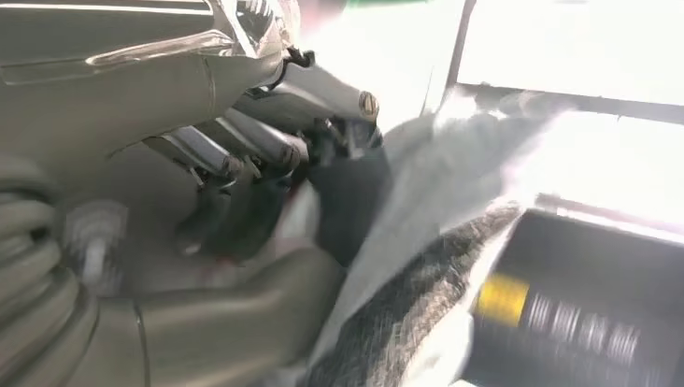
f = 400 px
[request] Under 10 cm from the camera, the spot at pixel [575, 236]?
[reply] no
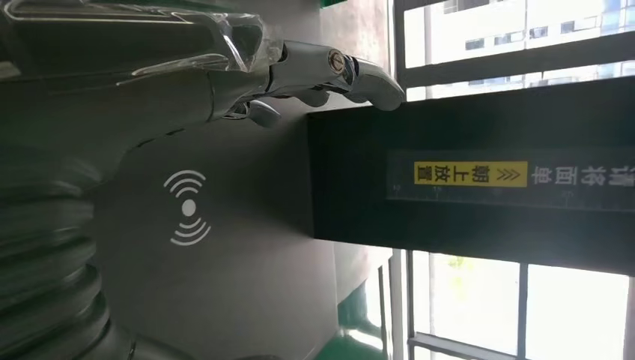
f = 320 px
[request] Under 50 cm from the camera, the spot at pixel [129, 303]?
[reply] yes
